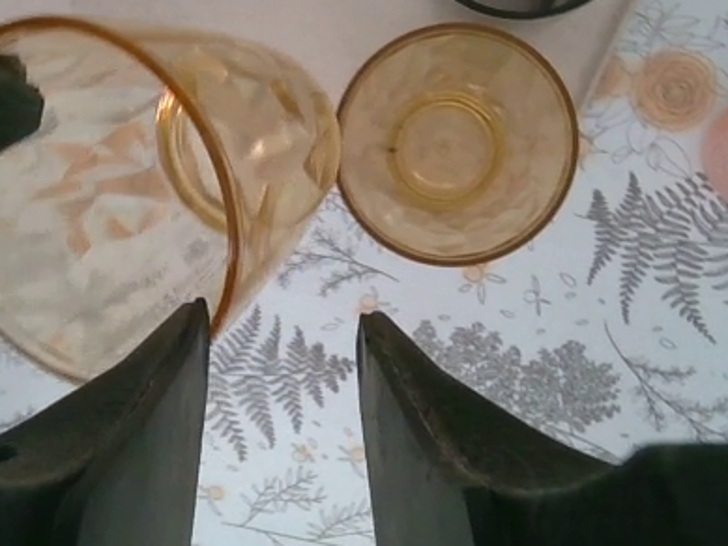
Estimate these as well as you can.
If you measured from the camera, would the point at (723, 348) or the point at (174, 335) be closer? Reply in plain English.
Between the point at (174, 335) and the point at (723, 348), the nearer to the camera turns out to be the point at (174, 335).
If you measured from the camera, would the point at (186, 2) or the point at (64, 88) be closer? Reply in plain English.
Between the point at (64, 88) and the point at (186, 2), the nearer to the camera turns out to be the point at (64, 88).
If you measured from the camera, would the point at (289, 440) or the point at (465, 528) be closer? Reply in plain English.
Between the point at (465, 528) and the point at (289, 440), the nearer to the camera turns out to be the point at (465, 528).
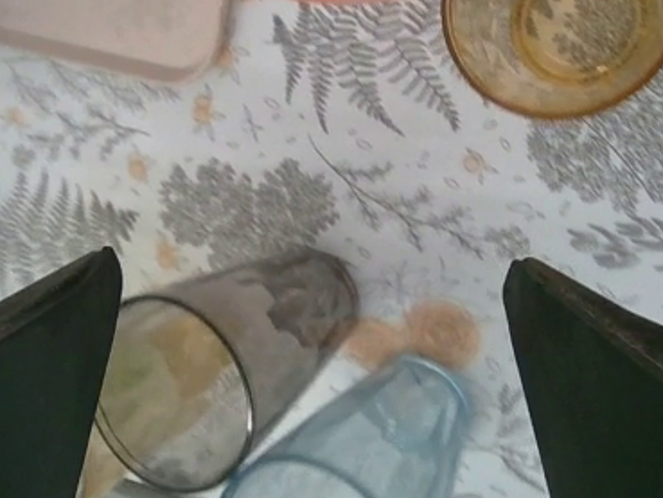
If you measured from the camera, would the point at (44, 290) or the point at (200, 263) be closer? Reply in plain English.
Between the point at (200, 263) and the point at (44, 290), the nearer to the camera turns out to be the point at (44, 290).
If you measured from the camera, would the point at (189, 484) or the point at (74, 110) be closer? Reply in plain English.
Between the point at (74, 110) and the point at (189, 484), the nearer to the camera turns out to be the point at (189, 484).
If you measured from the camera, would the point at (36, 480) or the point at (369, 11) be closer? Reply in plain English.
Between the point at (369, 11) and the point at (36, 480), the nearer to the camera turns out to be the point at (36, 480).
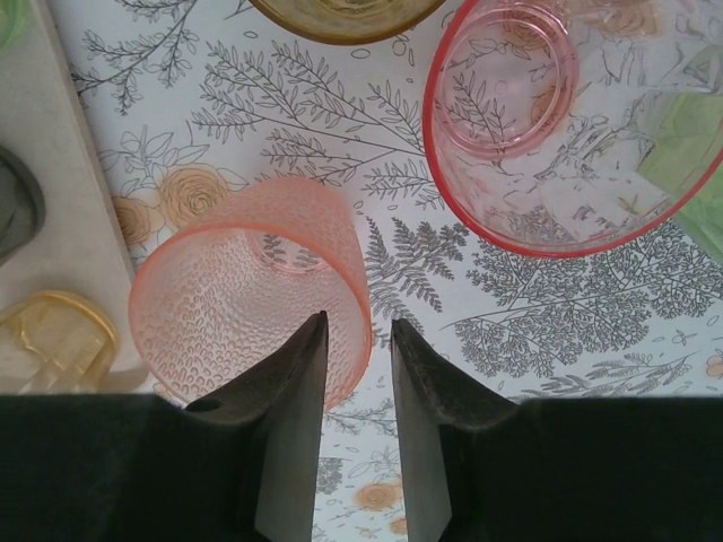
If you measured from the camera, would the point at (290, 194) or the point at (280, 245) be closer? Reply in plain English.
Between the point at (280, 245) and the point at (290, 194), the nearer to the camera turns out to be the point at (290, 194).
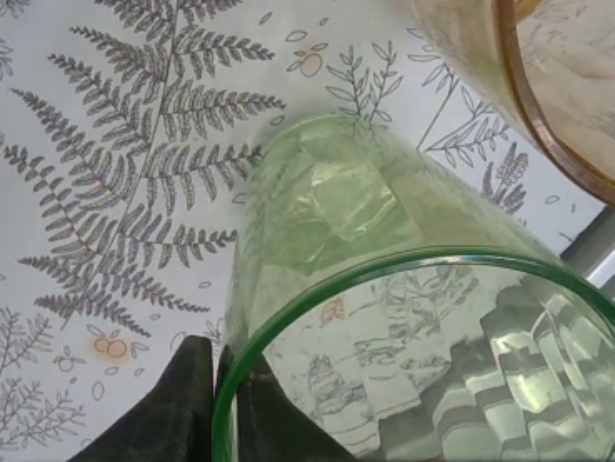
If you measured from the camera, would the point at (349, 5) or the point at (285, 424) be closer? Reply in plain English.
Between the point at (285, 424) and the point at (349, 5), the nearer to the camera turns out to be the point at (285, 424).
